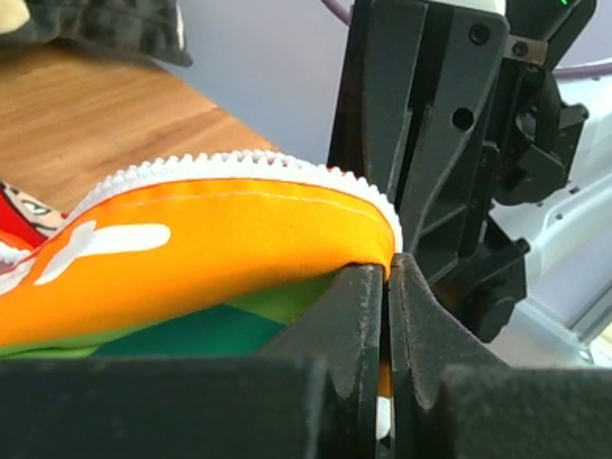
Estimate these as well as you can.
Question: Figure out whether the spot at pixel x=498, y=214 or the spot at pixel x=306, y=88 is nearer the camera.
a: the spot at pixel x=498, y=214
b: the spot at pixel x=306, y=88
Answer: a

Question: Figure out the depth difference between the spot at pixel x=309, y=103 and the closer spot at pixel x=72, y=110
a: 83.4cm
b: 169.0cm
c: 20.3cm
d: 41.1cm
Answer: c

Question: Checking: how far is the spot at pixel x=533, y=303 from my camera right now?
a: 78.5cm
b: 170.3cm
Answer: a

Question: Tell me the distance from the camera to the spot at pixel x=464, y=81.
a: 21.1cm
b: 11.7cm
Answer: a

Question: Tell me the distance between the spot at pixel x=464, y=81 and the spot at pixel x=328, y=253.
a: 11.6cm
b: 20.9cm
Answer: a

Question: The spot at pixel x=306, y=88 to the spot at pixel x=309, y=103, how far? Give it in cm.
Answer: 2.0cm

Question: Depth to the spot at pixel x=328, y=253, please.
a: 7.2cm
b: 4.1cm
c: 12.6cm
Answer: c

